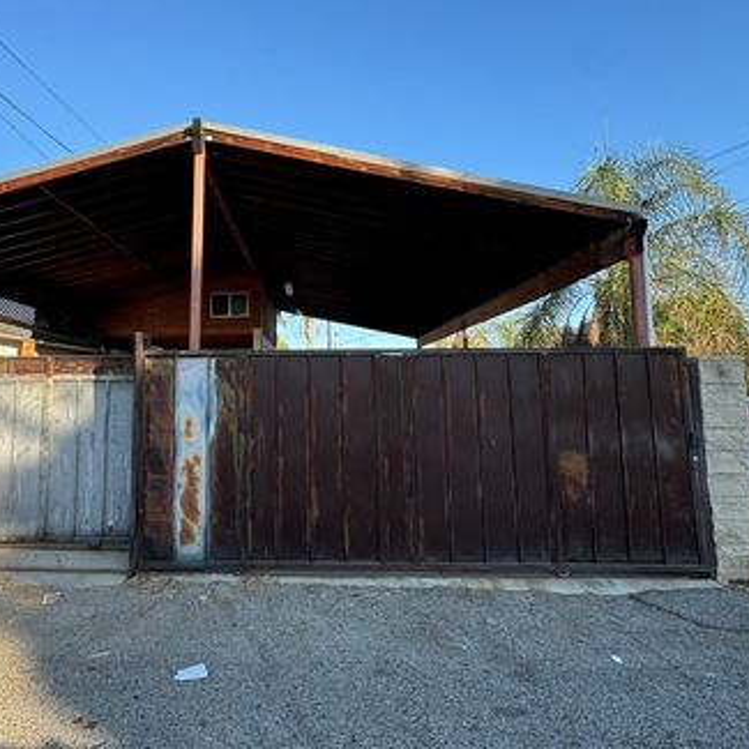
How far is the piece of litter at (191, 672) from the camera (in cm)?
345.9
